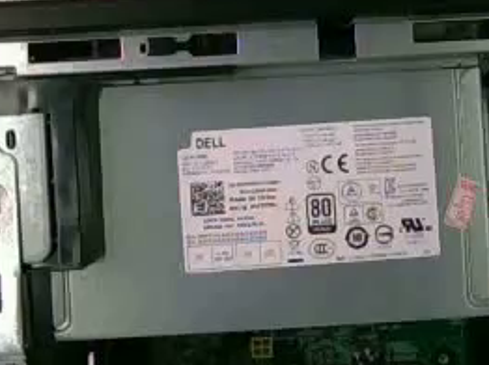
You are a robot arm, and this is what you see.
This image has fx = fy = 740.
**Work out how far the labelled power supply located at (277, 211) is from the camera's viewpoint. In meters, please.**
0.223m

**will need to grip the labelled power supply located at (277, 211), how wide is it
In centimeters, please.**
7.5cm

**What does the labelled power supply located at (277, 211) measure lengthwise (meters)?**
0.106m

